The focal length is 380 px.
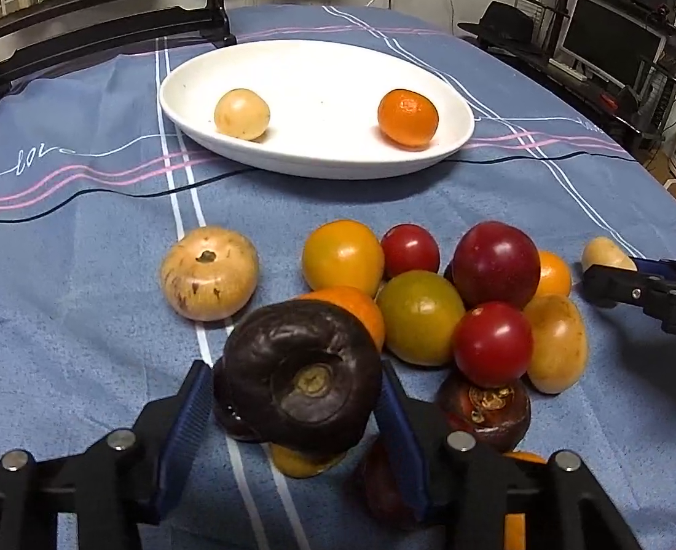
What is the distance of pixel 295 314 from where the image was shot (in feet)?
0.332

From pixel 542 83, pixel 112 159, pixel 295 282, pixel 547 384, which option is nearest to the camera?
pixel 547 384

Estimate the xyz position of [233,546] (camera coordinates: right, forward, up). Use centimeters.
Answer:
(-3.2, 10.0, -9.2)

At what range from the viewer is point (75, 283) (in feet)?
0.527

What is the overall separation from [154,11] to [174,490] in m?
0.541

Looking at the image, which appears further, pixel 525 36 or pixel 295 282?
pixel 525 36

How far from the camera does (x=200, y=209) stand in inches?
8.33

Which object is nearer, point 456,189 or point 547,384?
point 547,384

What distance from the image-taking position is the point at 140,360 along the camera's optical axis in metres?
0.142

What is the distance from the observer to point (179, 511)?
0.344 feet

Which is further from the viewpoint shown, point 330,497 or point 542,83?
point 542,83

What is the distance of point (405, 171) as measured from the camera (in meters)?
0.225

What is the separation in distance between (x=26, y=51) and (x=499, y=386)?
597 mm

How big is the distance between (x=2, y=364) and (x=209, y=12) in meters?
0.489

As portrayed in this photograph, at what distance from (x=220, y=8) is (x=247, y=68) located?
6.92 inches

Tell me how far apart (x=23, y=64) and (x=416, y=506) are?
0.584 metres

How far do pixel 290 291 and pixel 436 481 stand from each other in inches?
4.97

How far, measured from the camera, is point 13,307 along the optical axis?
0.450ft

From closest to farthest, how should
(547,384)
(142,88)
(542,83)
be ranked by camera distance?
(547,384) < (142,88) < (542,83)

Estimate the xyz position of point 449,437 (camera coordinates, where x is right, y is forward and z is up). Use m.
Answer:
(0.026, 0.077, -0.036)

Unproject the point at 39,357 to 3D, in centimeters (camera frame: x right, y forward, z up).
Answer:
(-13.2, 12.7, -3.8)

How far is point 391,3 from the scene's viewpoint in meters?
1.045

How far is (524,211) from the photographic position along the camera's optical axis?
9.71 inches
